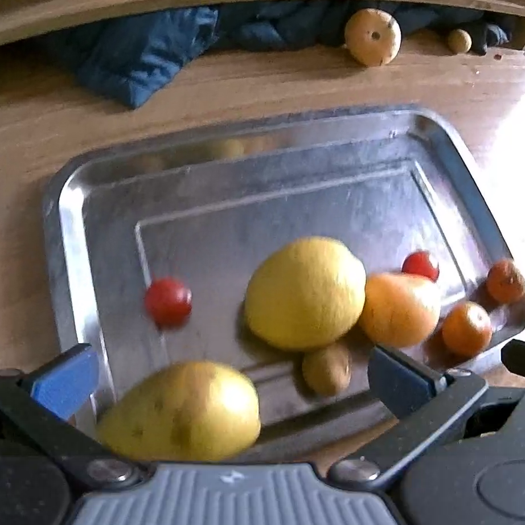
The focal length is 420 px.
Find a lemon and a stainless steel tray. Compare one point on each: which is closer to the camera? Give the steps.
Lemon: pixel (307, 293), depth ≈ 19.4 cm
Stainless steel tray: pixel (196, 206), depth ≈ 26.2 cm
Depths: 19.4 < 26.2
Answer: lemon
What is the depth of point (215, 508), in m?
0.052
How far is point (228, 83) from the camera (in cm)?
31.1
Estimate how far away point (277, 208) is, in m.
0.268
